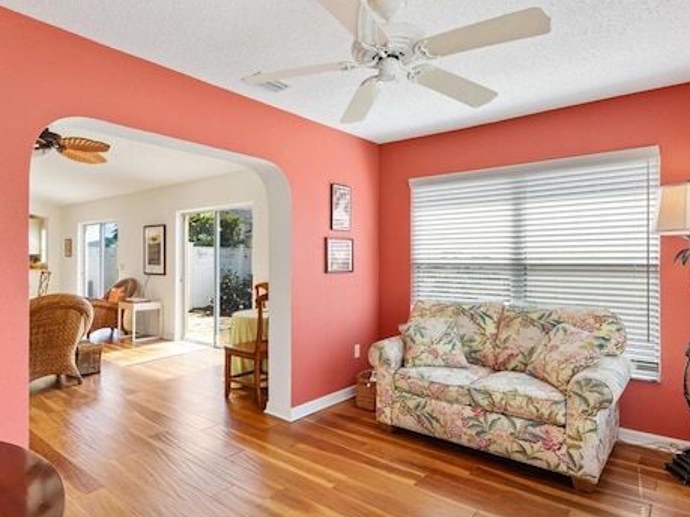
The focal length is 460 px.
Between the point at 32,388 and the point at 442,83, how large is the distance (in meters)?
4.54

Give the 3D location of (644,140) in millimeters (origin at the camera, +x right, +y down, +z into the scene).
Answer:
(2020, -800, 3311)

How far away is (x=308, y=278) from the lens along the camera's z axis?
3.78 m

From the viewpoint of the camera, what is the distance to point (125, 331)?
23.6 ft

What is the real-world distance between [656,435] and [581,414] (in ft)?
3.63

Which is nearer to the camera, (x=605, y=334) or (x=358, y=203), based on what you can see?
(x=605, y=334)

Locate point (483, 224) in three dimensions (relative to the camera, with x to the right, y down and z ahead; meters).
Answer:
(1.17, -0.29, 4.06)

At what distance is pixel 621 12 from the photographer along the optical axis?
7.44 feet

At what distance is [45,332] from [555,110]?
479 centimetres

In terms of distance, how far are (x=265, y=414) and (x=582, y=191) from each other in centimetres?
299

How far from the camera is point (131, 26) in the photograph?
223 cm

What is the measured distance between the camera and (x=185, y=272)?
6705 millimetres

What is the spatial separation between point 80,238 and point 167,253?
2964mm

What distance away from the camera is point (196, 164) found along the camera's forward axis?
221 inches

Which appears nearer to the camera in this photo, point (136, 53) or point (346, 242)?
point (136, 53)

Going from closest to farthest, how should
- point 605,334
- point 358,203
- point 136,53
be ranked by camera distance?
point 136,53 < point 605,334 < point 358,203

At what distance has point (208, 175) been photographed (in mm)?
6172

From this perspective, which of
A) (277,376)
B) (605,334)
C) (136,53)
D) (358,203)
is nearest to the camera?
(136,53)

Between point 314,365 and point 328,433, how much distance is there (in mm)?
644

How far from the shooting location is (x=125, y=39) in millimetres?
2356

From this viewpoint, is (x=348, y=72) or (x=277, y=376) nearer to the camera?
(x=348, y=72)

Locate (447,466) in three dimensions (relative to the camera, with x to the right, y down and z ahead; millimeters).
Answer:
(615, 1275, 2849)

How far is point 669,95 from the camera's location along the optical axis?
322 cm
